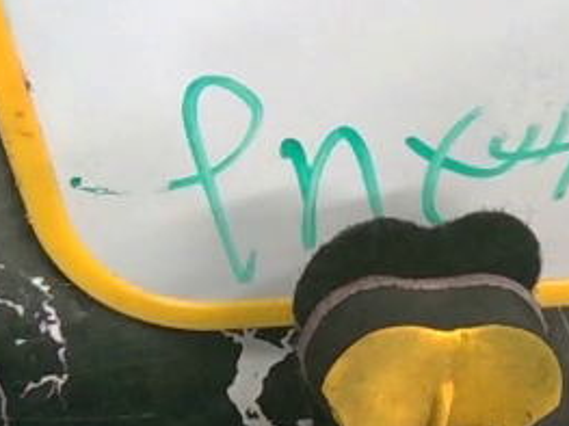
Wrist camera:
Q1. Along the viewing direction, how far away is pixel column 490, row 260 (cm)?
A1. Roughly 13.5 cm from the viewpoint.

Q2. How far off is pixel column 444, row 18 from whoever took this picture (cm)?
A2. About 13.7 cm from the camera.

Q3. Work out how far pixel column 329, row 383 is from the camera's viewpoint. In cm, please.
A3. Maybe 12.4 cm.

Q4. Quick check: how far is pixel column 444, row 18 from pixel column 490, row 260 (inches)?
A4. Around 1.4 in, point to point.

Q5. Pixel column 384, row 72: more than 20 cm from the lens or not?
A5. No

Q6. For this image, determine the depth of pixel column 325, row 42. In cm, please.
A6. Roughly 14.1 cm from the viewpoint.

